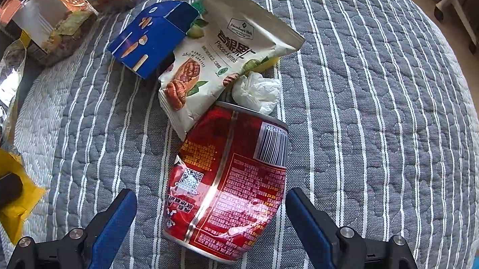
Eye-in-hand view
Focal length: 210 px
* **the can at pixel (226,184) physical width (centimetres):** 6.5
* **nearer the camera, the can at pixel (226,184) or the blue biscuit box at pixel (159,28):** can
